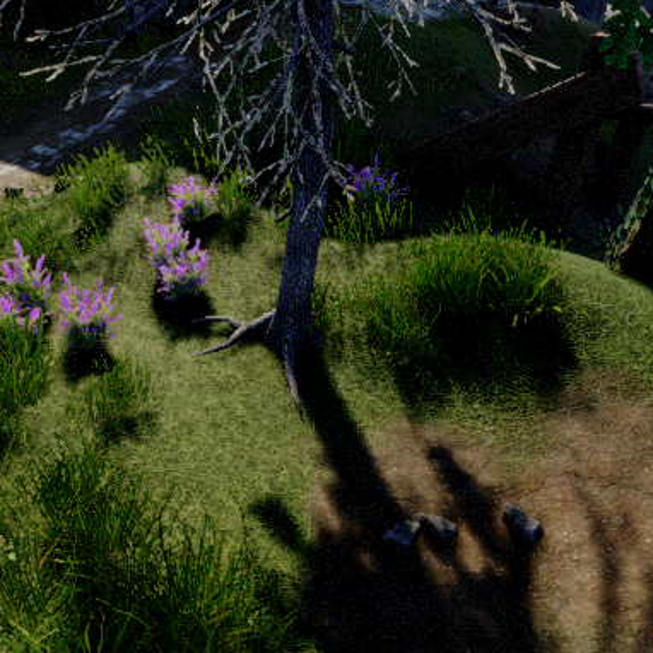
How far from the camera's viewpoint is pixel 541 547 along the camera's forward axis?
3.56m

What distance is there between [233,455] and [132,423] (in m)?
0.87

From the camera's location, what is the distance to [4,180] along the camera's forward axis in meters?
9.46

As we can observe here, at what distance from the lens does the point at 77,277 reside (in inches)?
246

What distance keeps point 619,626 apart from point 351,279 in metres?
3.85

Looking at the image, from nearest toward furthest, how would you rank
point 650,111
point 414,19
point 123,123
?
point 650,111
point 123,123
point 414,19

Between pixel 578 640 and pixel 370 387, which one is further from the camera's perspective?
pixel 370 387

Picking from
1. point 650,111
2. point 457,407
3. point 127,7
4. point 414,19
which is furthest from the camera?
point 414,19

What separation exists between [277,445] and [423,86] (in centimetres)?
860

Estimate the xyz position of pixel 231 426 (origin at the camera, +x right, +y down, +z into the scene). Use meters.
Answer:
(-0.79, 0.82, 4.33)

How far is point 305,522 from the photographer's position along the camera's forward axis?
11.6 feet

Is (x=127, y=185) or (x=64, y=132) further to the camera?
(x=64, y=132)

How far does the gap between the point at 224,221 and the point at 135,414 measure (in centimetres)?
344

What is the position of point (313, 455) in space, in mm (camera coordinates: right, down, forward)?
(-117, 991, 4088)

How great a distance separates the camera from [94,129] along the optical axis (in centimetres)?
1073

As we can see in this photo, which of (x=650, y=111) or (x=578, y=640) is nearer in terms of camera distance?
(x=578, y=640)

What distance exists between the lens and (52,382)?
4142mm

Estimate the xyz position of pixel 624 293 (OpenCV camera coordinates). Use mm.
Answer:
(2534, -251, 5160)

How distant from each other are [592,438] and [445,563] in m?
1.53

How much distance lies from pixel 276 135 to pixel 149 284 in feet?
11.4

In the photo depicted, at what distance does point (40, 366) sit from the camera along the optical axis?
14.9 feet

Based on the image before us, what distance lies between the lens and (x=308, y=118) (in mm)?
4212

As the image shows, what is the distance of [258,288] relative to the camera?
6.04 metres
